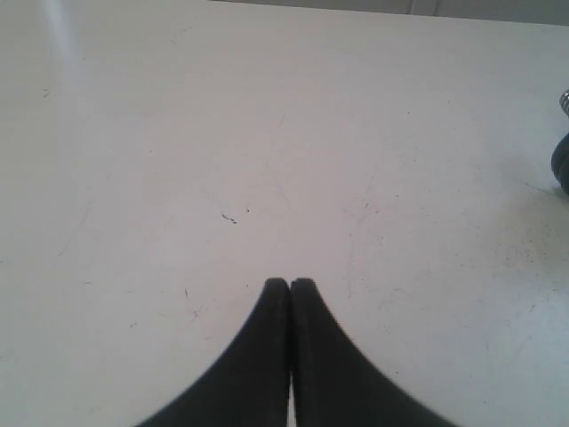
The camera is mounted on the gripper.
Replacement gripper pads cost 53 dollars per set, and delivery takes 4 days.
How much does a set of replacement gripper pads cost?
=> 53 dollars
How far does the point at x=562, y=164 lie from the point of view of this shot in metres? Roughly is fine. Return JSON.
=> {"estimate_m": 0.35}
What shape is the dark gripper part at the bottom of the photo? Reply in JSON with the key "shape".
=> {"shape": "triangular, pointing upward"}
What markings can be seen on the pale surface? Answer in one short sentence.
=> It has small dark scuffs and scratches scattered across it.
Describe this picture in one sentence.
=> A dark, pointed gripper reaches in from the bottom over a mostly bare, pale surface, with part of a black object showing at the right edge.
